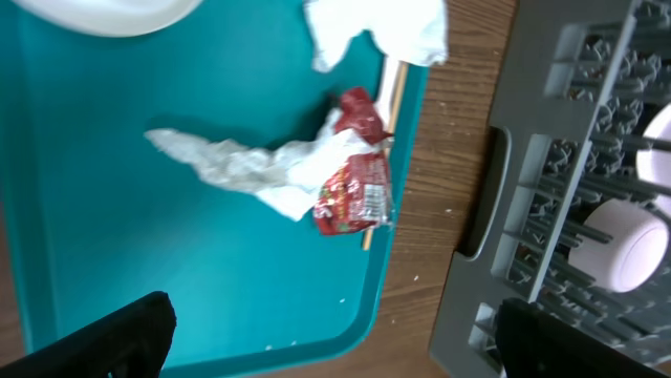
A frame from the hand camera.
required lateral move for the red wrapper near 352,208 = right
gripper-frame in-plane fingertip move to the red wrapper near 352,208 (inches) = 0.5 right / 3.0 down
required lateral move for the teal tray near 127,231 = left
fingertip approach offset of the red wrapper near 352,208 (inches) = 7.7
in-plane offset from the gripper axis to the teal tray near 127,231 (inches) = 6.4 left / 2.8 down
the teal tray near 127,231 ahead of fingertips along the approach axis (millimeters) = 150
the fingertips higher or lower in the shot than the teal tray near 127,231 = lower
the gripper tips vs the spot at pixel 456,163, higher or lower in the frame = lower
